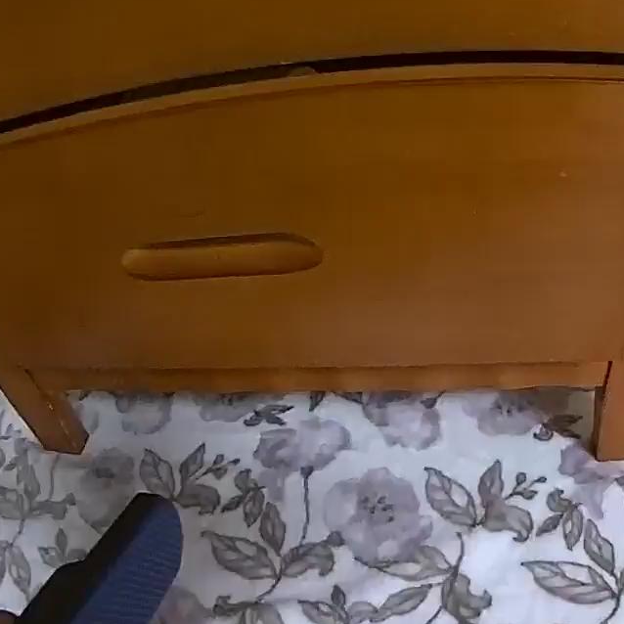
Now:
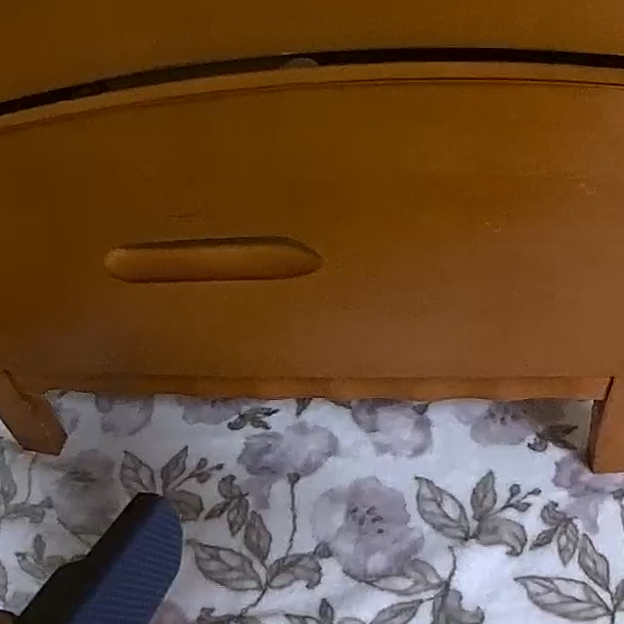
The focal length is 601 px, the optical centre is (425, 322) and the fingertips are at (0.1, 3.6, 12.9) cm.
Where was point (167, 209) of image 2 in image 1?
[178, 211]
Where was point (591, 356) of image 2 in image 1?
[585, 341]
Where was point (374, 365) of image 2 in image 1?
[378, 355]
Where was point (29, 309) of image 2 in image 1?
[50, 310]
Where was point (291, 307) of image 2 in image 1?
[296, 301]
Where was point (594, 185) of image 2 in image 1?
[575, 175]
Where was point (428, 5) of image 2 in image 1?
[414, 11]
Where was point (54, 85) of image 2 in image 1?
[72, 98]
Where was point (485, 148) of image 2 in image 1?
[471, 144]
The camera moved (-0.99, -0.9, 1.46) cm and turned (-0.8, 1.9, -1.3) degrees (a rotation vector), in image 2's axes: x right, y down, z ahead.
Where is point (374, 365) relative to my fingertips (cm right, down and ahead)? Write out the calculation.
Same point in image 1: (378, 355)
Lens distortion: small
Corrected for the turn = (378, 355) rotated by (0.8, -1.9, 1.3) degrees = (357, 345)
Disparity in y = 345 - 365 = -20 px
Pixels from centre = 345 - 322 = 23 px
Depth = (focal length * move down - pixels from centre * move ahead) / disparity = (601 * (-0.9) - 23 * 1.46) / (-20) = (-540.9 - 33.58) / (-20) = -574.48 / (-20) = 28.7 cm
Right of the camera = (x - centre x) * depth / focal length = (374 - 425) * 28.7 / 601 = -2.4 cm
Down from the camera = (y - centre y) * depth / focal length = (365 - 322) * 28.7 / 601 = 2.1 cm
Offset = (right, down, depth) - fingertips = (-2.4, 2.1, 28.7) - (0.1, 3.6, 12.9) = (-2.5, -1.5, 15.8) cm
Between the fingers? no
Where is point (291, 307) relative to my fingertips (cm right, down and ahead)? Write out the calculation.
Same point in image 1: (296, 301)
Lens distortion: small
Corrected for the turn = (296, 301) rotated by (0.8, -1.9, 1.3) degrees = (276, 289)
Disparity in y = 289 - 307 = -18 px
Pixels from centre = 289 - 322 = -33 px
Depth = (focal length * move down - pixels from centre * move ahead) / disparity = (601 * (-0.9) - (-33) * 1.46) / (-18) = (-540.9 - (-48.18)) / (-18) = -492.72 / (-18) = 27.4 cm
Right of the camera = (x - centre x) * depth / focal length = (291 - 425) * 27.4 / 601 = -6.1 cm
Down from the camera = (y - centre y) * depth / focal length = (307 - 322) * 27.4 / 601 = -0.7 cm
Offset = (right, down, depth) - fingertips = (-6.1, -0.7, 27.4) - (0.1, 3.6, 12.9) = (-6.2, -4.3, 14.5) cm
Between the fingers? no
